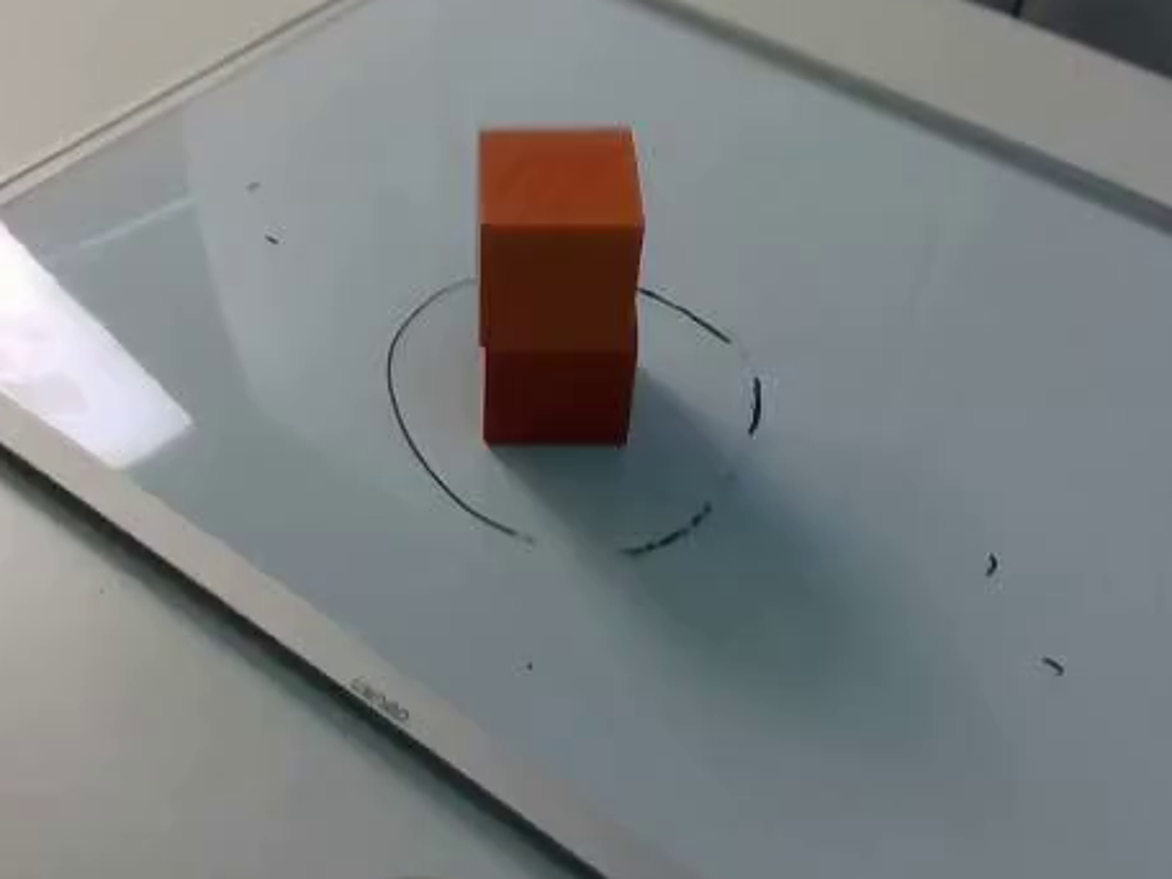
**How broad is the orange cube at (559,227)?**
Approx. 4.9 centimeters

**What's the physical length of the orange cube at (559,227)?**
Approx. 10.6 centimeters

